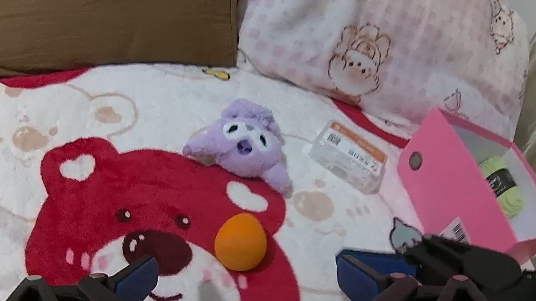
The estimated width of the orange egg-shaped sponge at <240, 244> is 4.4 cm.
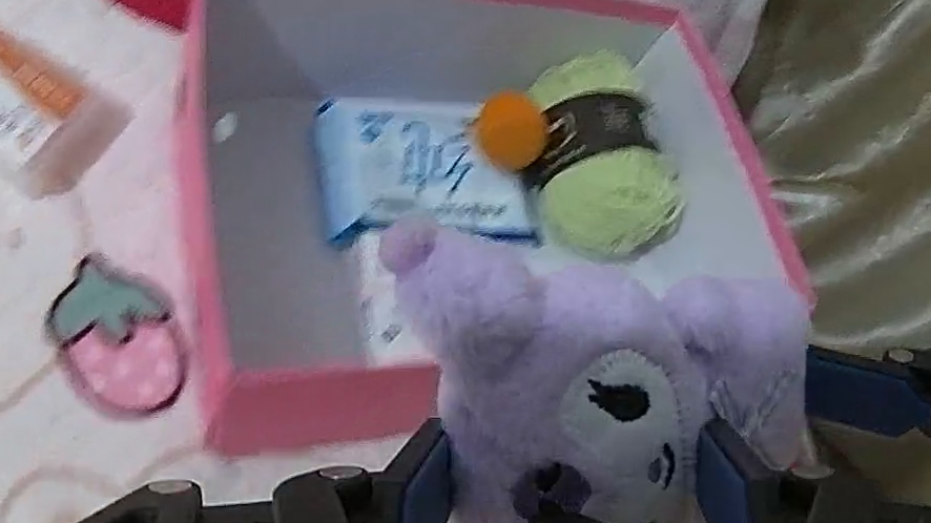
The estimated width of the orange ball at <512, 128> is 4.2 cm.
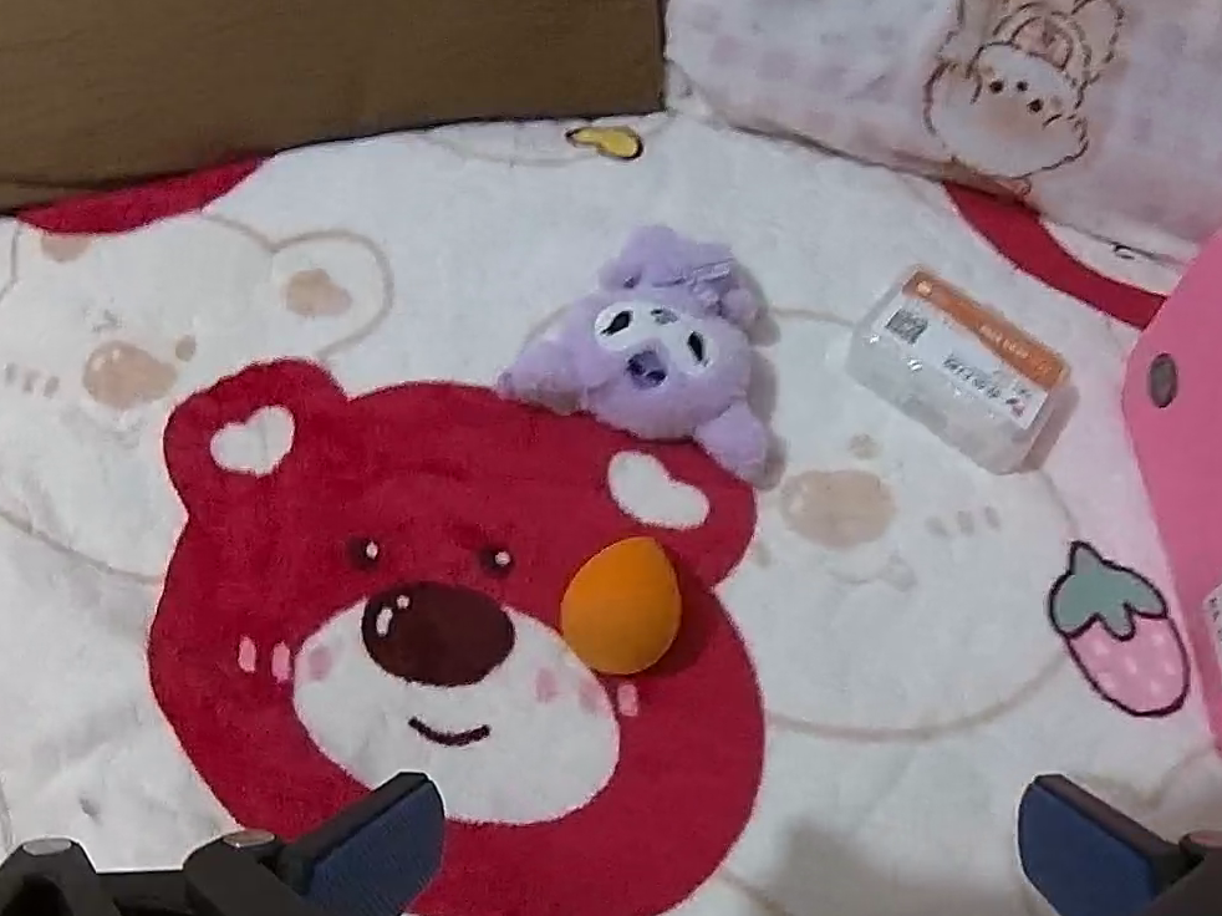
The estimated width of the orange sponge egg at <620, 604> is 4.4 cm.
